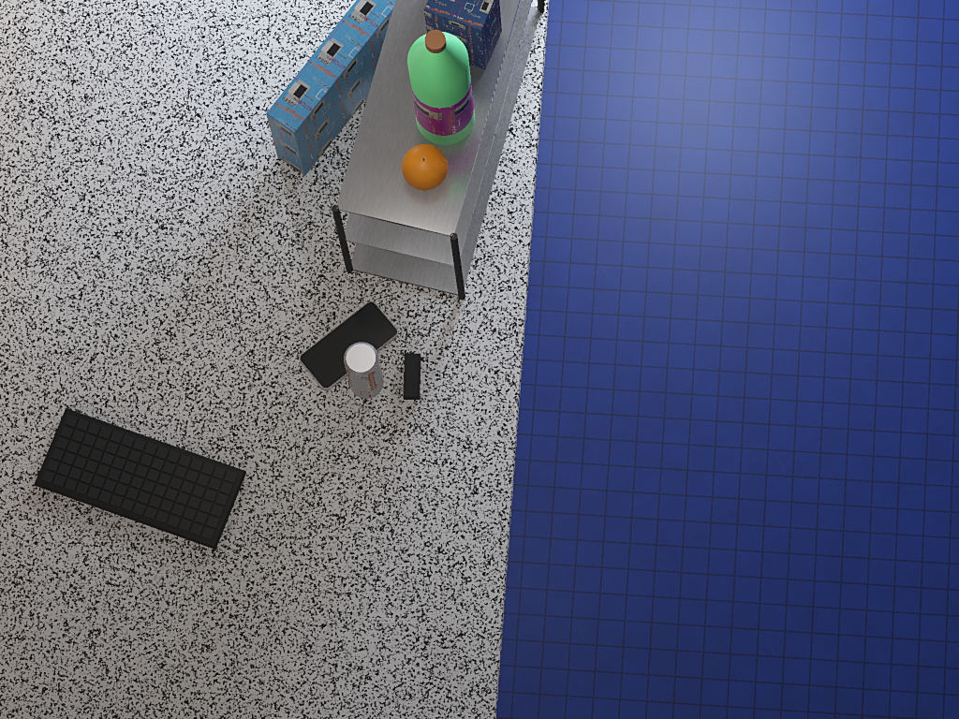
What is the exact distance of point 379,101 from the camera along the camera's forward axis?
208.66 inches

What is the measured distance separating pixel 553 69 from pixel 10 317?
1286mm

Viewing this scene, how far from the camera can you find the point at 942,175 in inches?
247.00

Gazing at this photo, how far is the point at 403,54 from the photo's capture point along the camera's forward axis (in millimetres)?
5320

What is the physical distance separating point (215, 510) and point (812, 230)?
1383 mm

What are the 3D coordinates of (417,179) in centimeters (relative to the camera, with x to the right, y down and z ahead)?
(-9.2, -26.6, 520.6)

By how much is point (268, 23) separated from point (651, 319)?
97.1 cm

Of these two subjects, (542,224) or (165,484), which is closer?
(165,484)

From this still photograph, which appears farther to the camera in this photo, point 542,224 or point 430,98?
point 542,224

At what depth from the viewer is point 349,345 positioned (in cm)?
548.7

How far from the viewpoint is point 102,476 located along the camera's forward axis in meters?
5.43

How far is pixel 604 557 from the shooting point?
19.996ft

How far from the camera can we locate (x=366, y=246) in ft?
18.16

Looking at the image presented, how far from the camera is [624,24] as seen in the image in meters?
6.38

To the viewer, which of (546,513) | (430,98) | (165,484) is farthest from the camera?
(546,513)

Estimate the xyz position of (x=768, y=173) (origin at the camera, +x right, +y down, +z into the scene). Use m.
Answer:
(0.515, -0.331, 6.287)

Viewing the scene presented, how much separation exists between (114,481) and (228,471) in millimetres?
176
